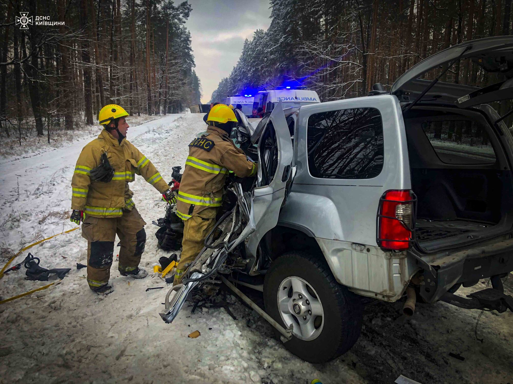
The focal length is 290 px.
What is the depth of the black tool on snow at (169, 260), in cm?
423.8
